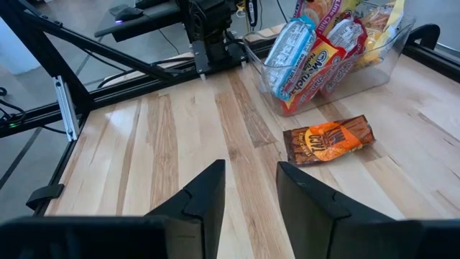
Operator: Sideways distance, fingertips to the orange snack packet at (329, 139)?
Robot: Just about 5.5 inches right.
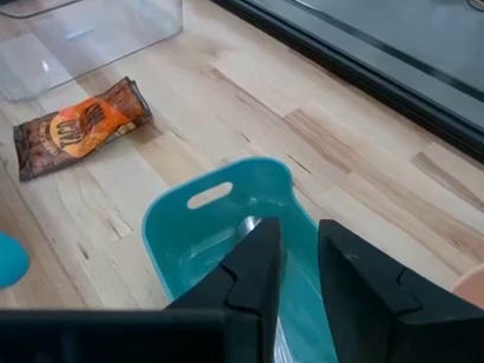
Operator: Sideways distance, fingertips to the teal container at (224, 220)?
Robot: Just about 1.6 inches left.
